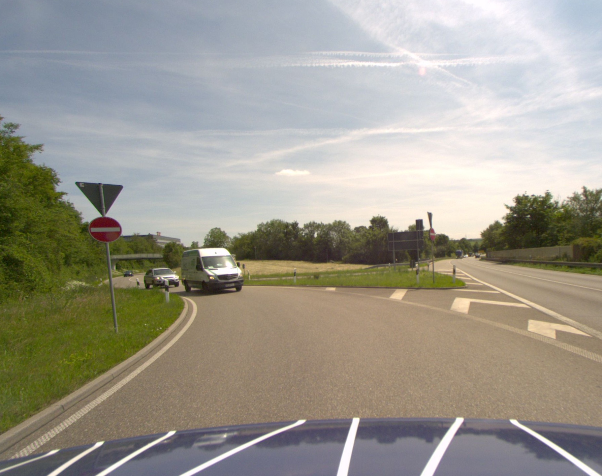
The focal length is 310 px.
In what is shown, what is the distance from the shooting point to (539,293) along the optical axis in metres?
10.7

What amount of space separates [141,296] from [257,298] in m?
7.55

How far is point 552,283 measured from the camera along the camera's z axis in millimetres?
13916

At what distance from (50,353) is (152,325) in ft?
7.51

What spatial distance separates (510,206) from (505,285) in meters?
39.6

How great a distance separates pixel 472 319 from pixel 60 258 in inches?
1586

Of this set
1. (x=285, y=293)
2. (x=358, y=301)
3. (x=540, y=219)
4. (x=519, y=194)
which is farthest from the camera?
(x=519, y=194)

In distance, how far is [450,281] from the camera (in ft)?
49.1

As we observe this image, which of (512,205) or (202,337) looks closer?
(202,337)

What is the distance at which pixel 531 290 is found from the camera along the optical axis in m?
11.5

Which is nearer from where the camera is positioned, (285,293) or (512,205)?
(285,293)

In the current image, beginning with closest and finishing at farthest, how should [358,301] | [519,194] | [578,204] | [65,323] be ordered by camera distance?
[65,323] < [358,301] < [578,204] < [519,194]

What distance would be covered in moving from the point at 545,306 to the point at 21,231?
27.6 meters

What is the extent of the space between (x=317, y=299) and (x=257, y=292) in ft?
17.8

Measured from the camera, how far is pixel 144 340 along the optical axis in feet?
23.4

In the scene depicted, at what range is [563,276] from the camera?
17814mm

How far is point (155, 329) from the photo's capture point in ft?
27.7

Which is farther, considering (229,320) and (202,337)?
(229,320)

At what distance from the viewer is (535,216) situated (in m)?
39.9

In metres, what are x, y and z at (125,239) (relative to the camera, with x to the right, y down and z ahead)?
(-4.00, 0.08, 8.14)

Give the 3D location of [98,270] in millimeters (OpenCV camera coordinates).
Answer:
(-50004, 8906, 88788)

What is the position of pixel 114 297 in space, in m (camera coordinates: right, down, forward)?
(-8.17, 2.76, 15.51)

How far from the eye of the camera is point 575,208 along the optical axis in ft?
115
